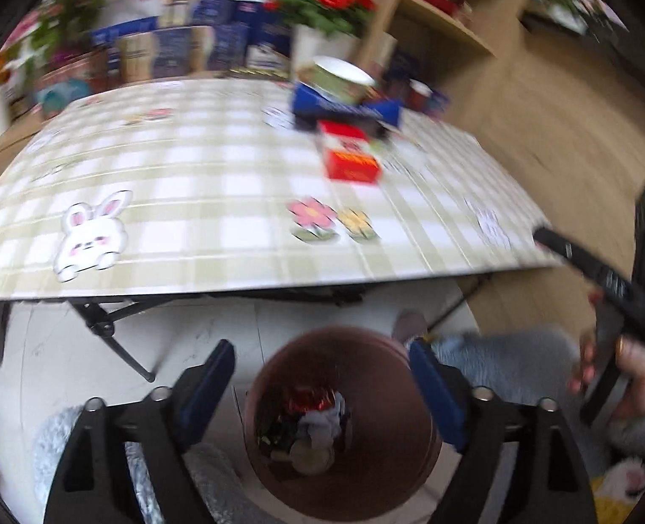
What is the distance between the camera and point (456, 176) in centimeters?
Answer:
About 40.6 centimetres.
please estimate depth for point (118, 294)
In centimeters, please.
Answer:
About 13.2 centimetres.
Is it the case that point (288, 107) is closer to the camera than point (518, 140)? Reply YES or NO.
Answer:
YES.
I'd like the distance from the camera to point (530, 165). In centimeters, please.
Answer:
About 60.4 centimetres.
